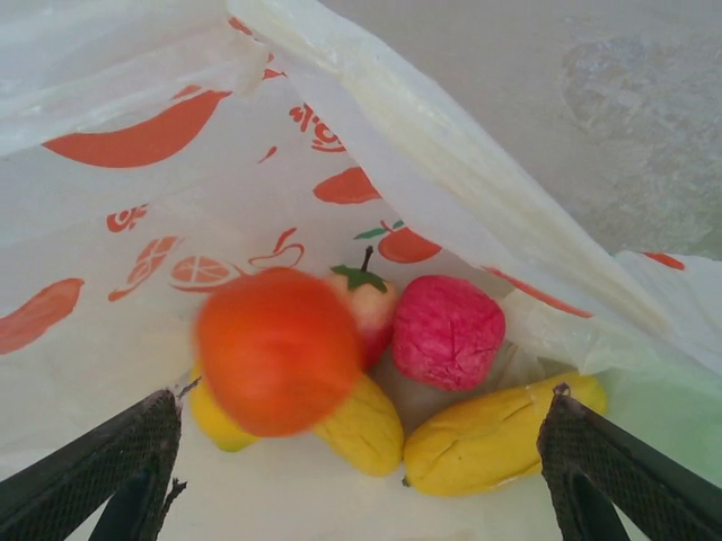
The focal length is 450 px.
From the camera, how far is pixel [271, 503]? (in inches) Its depth is about 12.1 inches.
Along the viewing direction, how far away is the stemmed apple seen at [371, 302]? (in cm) The stemmed apple seen at [371, 302] sits about 27.7 centimetres away.
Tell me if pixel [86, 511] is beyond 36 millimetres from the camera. yes
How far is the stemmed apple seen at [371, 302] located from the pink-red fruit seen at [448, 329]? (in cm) approx 5.2 centimetres
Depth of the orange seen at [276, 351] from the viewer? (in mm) The camera is 231 millimetres from the orange seen at [276, 351].
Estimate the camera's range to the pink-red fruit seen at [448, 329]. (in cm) Its depth is about 25.1 centimetres.
